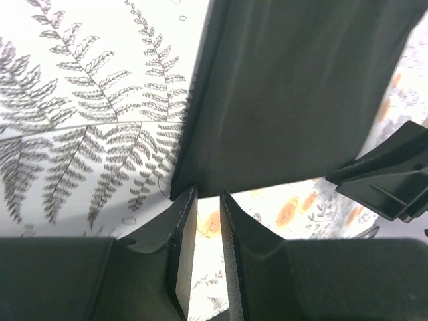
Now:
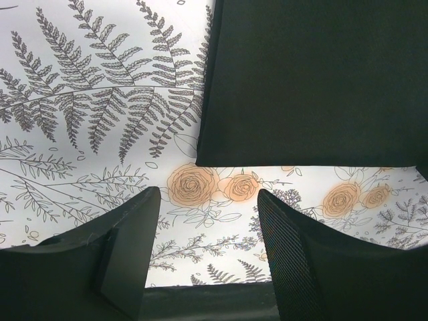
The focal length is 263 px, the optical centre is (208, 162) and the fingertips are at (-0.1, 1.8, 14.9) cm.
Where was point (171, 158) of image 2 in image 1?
[153, 207]
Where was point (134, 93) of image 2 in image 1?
[116, 132]
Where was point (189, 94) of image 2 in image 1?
[180, 129]
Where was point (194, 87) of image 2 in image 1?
[185, 120]
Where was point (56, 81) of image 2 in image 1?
out of view
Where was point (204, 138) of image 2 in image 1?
[184, 168]
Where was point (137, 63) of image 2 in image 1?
[124, 91]
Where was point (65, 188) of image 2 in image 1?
out of view
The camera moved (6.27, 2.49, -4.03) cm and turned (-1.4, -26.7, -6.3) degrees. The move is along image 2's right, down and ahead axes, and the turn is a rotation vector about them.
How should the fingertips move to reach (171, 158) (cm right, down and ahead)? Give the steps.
Same point in image 1: (153, 207)
Lens distortion: small
Without the rotation = (153, 207) rotated by (1.4, 26.7, 6.3) degrees = (273, 201)
Shift in x = 273 - 171 = 102 px
Pixels from centre = 273 - 208 = 65 px
Depth = (focal length * move right - pixels from centre * move ahead) / shift = (263 * 6.27 - 65 * (-4.03)) / 102 = (1649.01 - (-261.95)) / 102 = 1910.96 / 102 = 18.7 cm
Right of the camera = (x - centre x) * depth / focal length = (171 - 208) * 18.7 / 263 = -2.6 cm
Down from the camera = (y - centre y) * depth / focal length = (158 - 162) * 18.7 / 263 = -0.3 cm
From the fingertips = (right, down, depth) - fingertips = (-2.6, -0.3, 18.7) - (-0.1, 1.8, 14.9) = (-2.5, -2.1, 3.8) cm
Is that point where the fingertips would close? no
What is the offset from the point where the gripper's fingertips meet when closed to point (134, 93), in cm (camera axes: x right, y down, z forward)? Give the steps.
Same point in image 1: (116, 132)
Lens distortion: small
Without the rotation = (116, 132) rotated by (1.4, 26.7, 6.3) degrees = (246, 124)
Shift in x = 246 - 134 = 112 px
Pixels from centre = 246 - 208 = 38 px
Depth = (focal length * move right - pixels from centre * move ahead) / shift = (263 * 6.27 - 38 * (-4.03)) / 112 = (1649.01 - (-153.14)) / 112 = 1802.15 / 112 = 16.1 cm
Right of the camera = (x - centre x) * depth / focal length = (134 - 208) * 16.1 / 263 = -4.5 cm
Down from the camera = (y - centre y) * depth / focal length = (93 - 162) * 16.1 / 263 = -4.2 cm
From the fingertips = (right, down, depth) - fingertips = (-4.5, -4.2, 16.1) - (-0.1, 1.8, 14.9) = (-4.4, -6.0, 1.2) cm
Is that point where the fingertips would close? no
